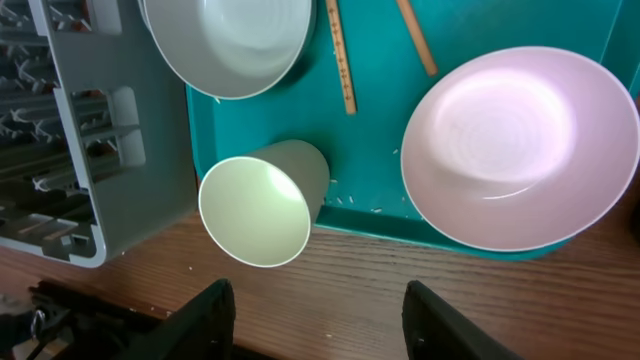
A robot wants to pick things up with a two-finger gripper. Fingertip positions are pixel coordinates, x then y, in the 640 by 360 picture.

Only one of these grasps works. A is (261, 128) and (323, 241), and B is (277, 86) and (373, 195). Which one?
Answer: A

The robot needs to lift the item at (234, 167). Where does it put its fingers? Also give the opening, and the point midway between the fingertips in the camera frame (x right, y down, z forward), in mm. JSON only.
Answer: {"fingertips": [[236, 143], [322, 230]], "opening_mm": 90, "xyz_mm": [-28, 7, 241]}

